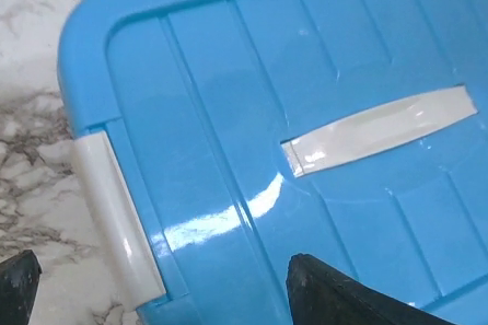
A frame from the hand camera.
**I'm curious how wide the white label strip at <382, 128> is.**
24 mm.

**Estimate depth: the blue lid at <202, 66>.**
223 mm.

